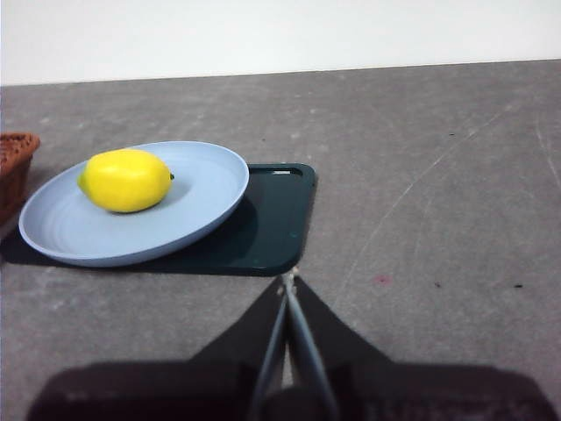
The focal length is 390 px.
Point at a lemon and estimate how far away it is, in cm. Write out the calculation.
Position in the image: (124, 180)
Opposite edges: (125, 149), (125, 211)
Size in the image = 211 − 149 = 62 px
Real size ≈ 5.6 cm
Depth = focal length × real size / size in the image = 390 × 5.6 / 62 = 35.2 cm
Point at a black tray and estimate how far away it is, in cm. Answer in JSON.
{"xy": [259, 241], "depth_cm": 32.9}
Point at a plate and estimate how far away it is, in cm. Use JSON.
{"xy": [63, 225], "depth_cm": 35.3}
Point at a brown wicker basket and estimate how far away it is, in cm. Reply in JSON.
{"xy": [18, 146], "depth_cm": 38.4}
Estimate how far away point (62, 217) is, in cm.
36.2
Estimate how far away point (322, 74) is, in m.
0.712
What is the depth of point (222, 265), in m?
0.307
